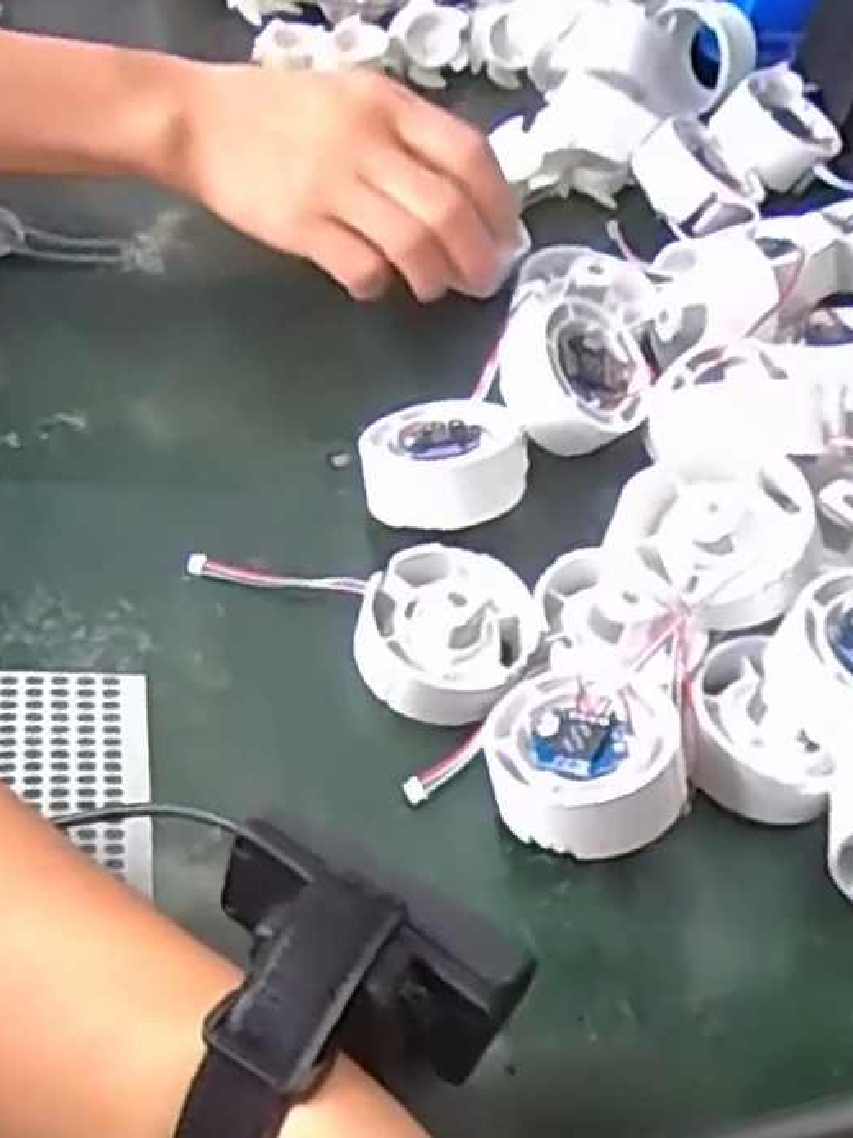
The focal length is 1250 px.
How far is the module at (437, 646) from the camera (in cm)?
40.0
